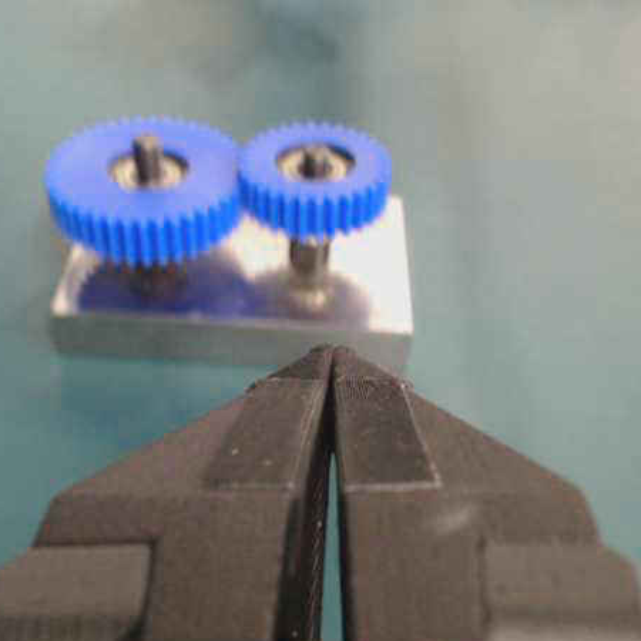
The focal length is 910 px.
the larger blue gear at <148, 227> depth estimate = 36 centimeters
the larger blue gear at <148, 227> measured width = 8 centimeters
